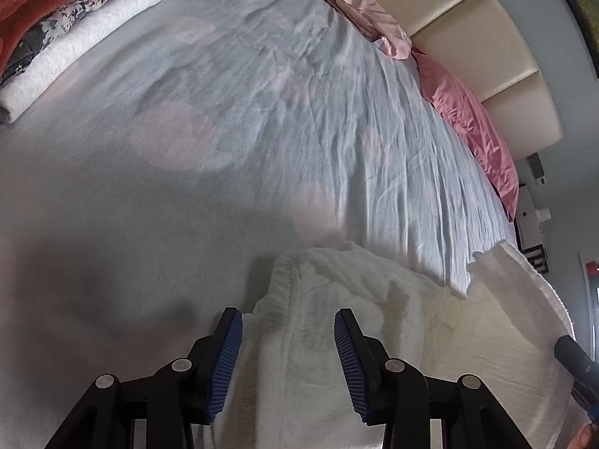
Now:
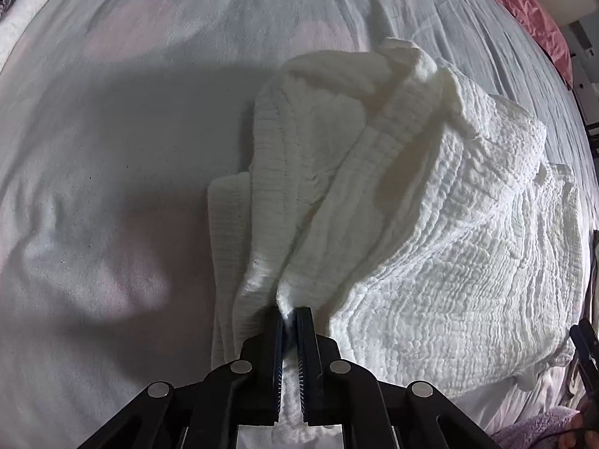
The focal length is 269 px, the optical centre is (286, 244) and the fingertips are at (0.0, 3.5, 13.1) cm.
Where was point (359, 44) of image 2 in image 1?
[339, 207]
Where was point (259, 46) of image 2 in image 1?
[270, 200]
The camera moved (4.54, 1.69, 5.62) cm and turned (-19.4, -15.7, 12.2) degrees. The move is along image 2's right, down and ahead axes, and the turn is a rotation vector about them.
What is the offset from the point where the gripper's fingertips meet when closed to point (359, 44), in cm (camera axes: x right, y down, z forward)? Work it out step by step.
Match in image 1: (339, 207)
Lens distortion: too large to triangulate
Depth by eye ≈ 15.7 cm
Right of the camera ≈ 5.5 cm
Down from the camera ≈ -15.1 cm
From the fingertips = (right, down, depth) - fingertips = (5.5, -15.1, 15.7) - (0.0, 3.5, 13.1) = (5.5, -18.6, 2.6) cm
Between the fingers? no
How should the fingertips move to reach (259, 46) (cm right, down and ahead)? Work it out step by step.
Match in image 1: (270, 200)
Lens distortion: too large to triangulate
Depth by eye ≈ 13.7 cm
Right of the camera ≈ -1.7 cm
Down from the camera ≈ -12.7 cm
From the fingertips = (right, down, depth) - fingertips = (-1.7, -12.7, 13.7) - (0.0, 3.5, 13.1) = (-1.7, -16.2, 0.6) cm
Between the fingers? no
